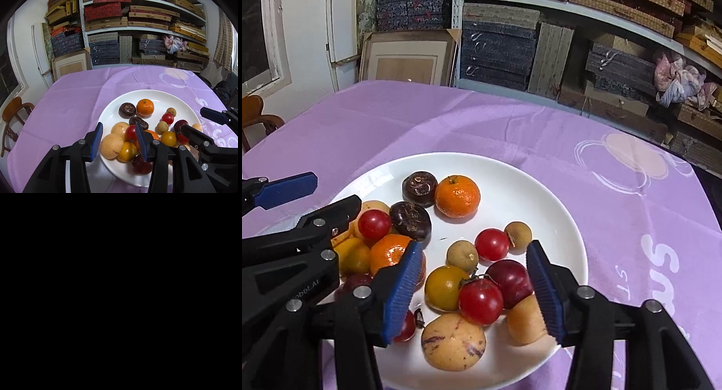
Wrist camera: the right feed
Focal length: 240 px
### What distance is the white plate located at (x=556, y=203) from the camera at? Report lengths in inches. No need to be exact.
10 inches

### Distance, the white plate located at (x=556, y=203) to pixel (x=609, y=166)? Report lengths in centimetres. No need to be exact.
20 centimetres

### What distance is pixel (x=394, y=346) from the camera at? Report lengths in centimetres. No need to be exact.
15 centimetres

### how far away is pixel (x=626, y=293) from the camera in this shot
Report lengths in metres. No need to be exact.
0.21 metres

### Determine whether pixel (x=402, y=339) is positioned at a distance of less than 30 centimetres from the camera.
Yes

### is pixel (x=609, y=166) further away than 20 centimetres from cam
Yes

